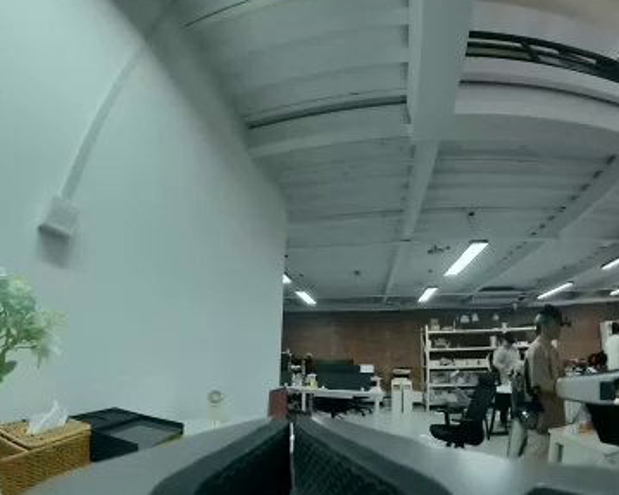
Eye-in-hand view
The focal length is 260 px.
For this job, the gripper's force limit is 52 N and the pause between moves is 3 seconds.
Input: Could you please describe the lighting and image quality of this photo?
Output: The photo is fairly dim with a cool greenish tint, wide-angle distortion and soft detail in the background.
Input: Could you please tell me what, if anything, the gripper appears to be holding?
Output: Nothing that can be seen
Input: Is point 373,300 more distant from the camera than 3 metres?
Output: Yes.
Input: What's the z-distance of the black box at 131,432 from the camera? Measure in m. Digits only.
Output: 0.47
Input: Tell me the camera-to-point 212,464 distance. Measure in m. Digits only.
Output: 0.06
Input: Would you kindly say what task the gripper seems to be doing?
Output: No clear task is visible
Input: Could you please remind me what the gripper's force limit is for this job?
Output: The gripper's force limit is 52 N.
